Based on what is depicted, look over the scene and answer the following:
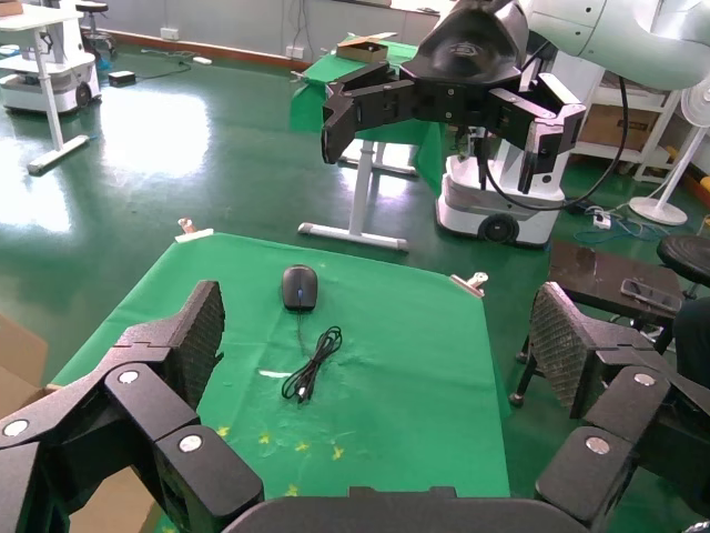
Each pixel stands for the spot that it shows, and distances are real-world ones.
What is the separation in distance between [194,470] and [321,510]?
0.023m

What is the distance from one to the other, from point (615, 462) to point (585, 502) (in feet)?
0.038

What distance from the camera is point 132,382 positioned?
0.325 ft

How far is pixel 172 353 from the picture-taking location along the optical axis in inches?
4.51

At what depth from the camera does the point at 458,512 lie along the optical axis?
0.071 m

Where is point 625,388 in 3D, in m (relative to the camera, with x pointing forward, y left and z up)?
(0.101, -0.056, -0.025)

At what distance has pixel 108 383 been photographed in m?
0.099

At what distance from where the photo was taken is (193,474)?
0.077 meters

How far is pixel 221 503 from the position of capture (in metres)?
0.073

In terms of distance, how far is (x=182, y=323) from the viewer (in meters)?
0.126

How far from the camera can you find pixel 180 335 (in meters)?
0.121

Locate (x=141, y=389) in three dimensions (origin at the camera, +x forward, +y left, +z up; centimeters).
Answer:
(9.7, 4.4, -2.5)

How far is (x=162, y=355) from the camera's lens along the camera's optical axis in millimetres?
112

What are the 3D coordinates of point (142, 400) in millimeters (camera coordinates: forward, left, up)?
(94, 43, -27)
